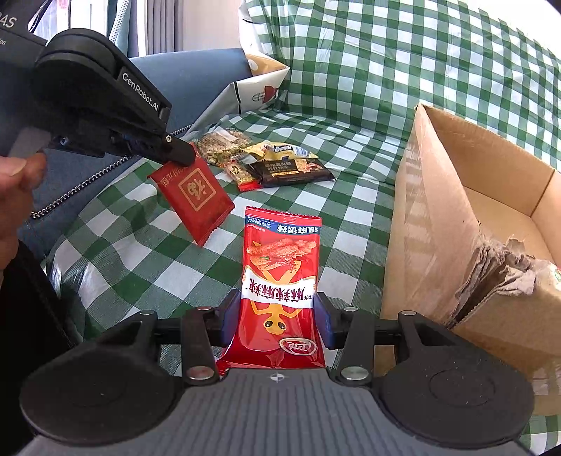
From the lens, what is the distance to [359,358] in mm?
63

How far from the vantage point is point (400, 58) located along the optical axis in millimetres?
453

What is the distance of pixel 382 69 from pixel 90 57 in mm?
581

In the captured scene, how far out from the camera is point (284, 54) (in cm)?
51.3

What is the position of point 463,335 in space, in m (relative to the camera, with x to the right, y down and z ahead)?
(0.079, 0.043, 0.084)

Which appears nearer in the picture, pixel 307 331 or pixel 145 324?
pixel 145 324

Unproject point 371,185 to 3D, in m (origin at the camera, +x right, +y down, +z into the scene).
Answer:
(0.140, -0.074, 0.367)

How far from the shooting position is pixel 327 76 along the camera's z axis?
498 mm

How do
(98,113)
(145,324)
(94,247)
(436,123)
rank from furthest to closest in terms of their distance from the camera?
1. (436,123)
2. (94,247)
3. (98,113)
4. (145,324)

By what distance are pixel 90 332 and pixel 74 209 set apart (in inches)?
6.29

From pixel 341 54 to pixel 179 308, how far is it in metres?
0.568

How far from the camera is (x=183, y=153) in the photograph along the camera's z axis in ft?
0.621

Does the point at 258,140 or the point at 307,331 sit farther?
the point at 258,140

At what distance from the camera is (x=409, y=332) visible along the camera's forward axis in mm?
73

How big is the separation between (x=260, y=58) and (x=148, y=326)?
551 mm

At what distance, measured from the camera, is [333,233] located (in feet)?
0.900

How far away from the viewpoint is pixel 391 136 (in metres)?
0.521

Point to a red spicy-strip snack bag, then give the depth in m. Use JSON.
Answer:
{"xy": [280, 276], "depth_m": 0.146}
